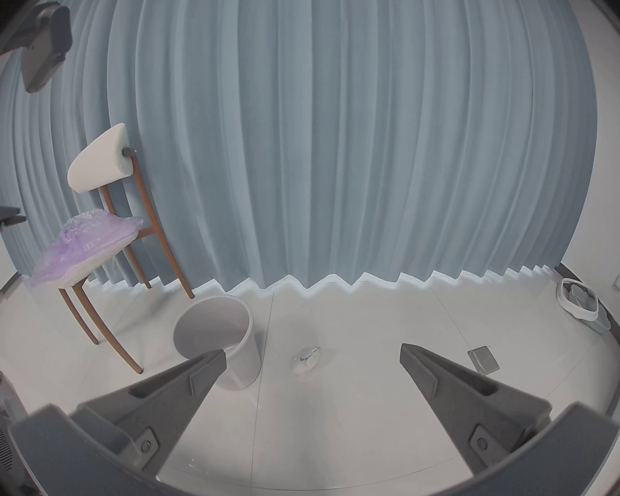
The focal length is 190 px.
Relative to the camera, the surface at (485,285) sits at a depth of 80.3 cm.
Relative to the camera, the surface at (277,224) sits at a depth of 76.7 cm.
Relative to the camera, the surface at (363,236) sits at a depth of 74.1 cm.
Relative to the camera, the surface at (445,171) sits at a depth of 59.7 cm.
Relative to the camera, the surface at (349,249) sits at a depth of 78.3 cm.
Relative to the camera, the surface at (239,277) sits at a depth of 86.0 cm.
